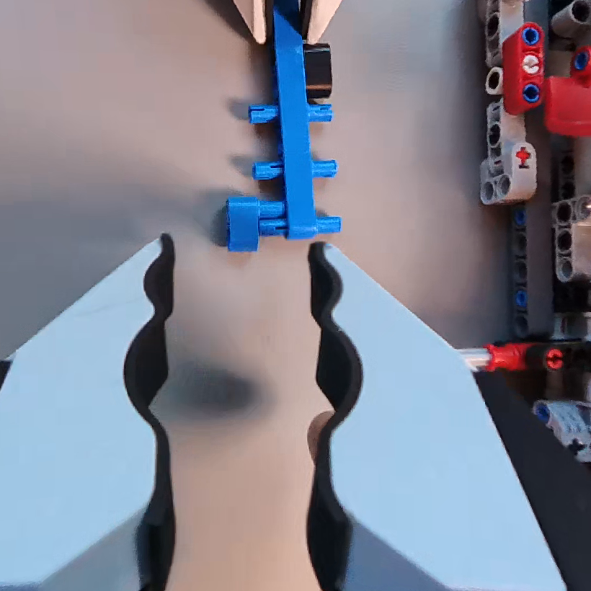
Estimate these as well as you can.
Along the camera's viewing axis, the spot at pixel (69, 403) is 8.3 centimeters out.
The distance from the camera to the small blue connector at (243, 225) is 15.5 centimeters.
The camera's distance to the spot at pixel (376, 323) comes out to 10.5 centimeters.
Checking the spot at pixel (236, 244) against the spot at pixel (127, 273), the one with less depth is the spot at pixel (127, 273).
The actual distance between the small blue connector at (243, 225) and the spot at pixel (69, 403) is close to 8.3 centimeters.
The camera sees the spot at pixel (379, 53) at a depth of 17.7 centimeters.
In camera coordinates, the spot at pixel (135, 127) has a depth of 15.8 centimeters.
The spot at pixel (476, 363) has a depth from the camera of 16.2 centimeters.
